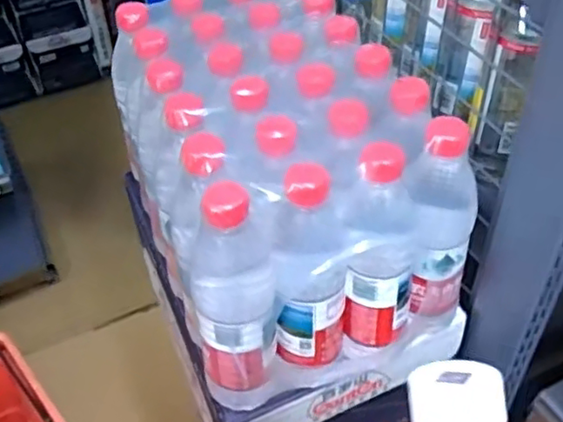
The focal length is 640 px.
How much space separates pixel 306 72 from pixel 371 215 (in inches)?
5.77

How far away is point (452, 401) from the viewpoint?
8.82 inches

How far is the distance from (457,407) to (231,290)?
0.277 metres

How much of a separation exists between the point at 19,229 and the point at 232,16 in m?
1.474

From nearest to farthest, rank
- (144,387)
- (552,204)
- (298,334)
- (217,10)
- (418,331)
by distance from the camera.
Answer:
(552,204) < (298,334) < (418,331) < (217,10) < (144,387)

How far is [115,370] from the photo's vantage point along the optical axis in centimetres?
183.8

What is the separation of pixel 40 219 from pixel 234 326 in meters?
1.637

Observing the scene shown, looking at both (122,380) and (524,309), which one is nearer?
(524,309)

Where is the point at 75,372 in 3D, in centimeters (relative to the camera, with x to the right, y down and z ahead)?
(-57.4, 44.8, 180.8)

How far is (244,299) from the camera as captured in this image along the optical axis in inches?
19.20

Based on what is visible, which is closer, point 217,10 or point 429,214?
point 429,214

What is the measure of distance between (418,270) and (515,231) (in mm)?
85

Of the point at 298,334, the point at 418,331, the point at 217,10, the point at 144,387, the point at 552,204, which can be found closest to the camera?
the point at 552,204

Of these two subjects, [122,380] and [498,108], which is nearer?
[498,108]

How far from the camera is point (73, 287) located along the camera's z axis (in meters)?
1.895

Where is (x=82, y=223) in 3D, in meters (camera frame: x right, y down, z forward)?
(-0.616, 0.035, 1.985)

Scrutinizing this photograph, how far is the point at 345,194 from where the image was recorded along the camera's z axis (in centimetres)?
46.3

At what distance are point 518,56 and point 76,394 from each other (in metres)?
1.642

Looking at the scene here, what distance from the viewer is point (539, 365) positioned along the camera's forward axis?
870 millimetres

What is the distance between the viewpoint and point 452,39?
21.52 inches

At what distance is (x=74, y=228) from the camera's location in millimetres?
1974

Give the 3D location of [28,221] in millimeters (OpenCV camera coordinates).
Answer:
(-757, 29, 1921)

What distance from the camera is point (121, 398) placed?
5.980ft
